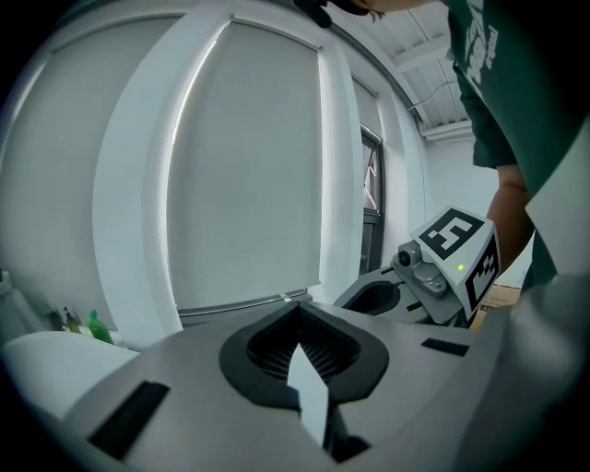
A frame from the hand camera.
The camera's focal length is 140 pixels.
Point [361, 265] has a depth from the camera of 1.371m.
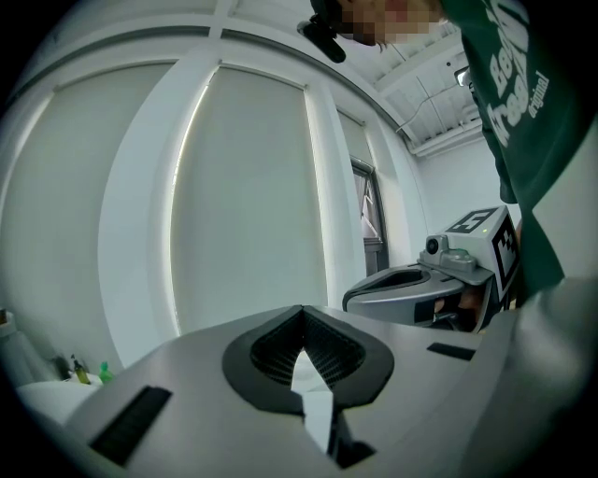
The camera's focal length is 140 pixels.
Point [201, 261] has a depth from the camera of 0.498m.
